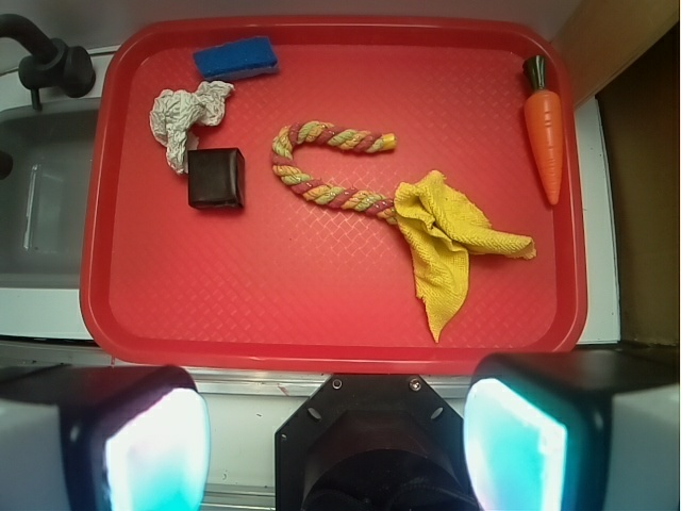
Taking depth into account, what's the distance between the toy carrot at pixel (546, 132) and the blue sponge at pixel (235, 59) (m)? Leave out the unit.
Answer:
0.292
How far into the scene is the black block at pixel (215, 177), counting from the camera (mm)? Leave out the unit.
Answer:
298
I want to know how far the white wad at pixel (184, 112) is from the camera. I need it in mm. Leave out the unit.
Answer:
301
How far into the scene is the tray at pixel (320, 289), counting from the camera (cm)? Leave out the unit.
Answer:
31.4
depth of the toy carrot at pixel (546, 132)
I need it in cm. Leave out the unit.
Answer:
30.0
